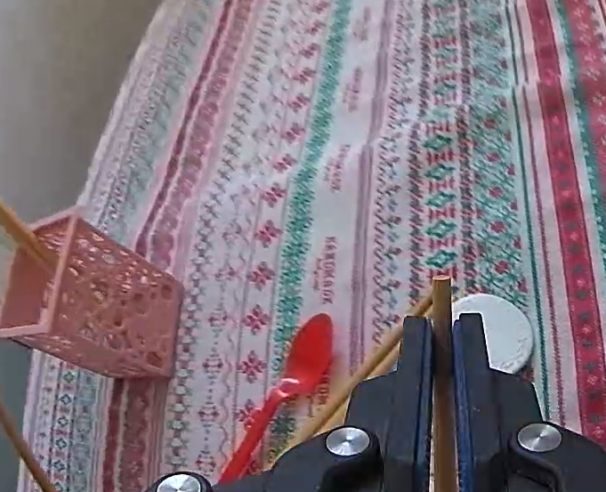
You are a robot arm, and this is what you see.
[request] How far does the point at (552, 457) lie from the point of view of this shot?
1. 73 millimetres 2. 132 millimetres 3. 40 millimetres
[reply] 1.
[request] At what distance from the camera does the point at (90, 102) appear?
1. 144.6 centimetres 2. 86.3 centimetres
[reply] 2.
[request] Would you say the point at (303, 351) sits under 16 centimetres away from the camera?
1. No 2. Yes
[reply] 1.
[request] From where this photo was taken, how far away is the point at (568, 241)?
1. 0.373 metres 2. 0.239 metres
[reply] 2.
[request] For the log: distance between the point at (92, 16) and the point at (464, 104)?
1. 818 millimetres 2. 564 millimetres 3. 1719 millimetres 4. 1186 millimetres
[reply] 1.
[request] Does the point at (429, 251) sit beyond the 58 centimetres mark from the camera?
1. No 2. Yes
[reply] 1.
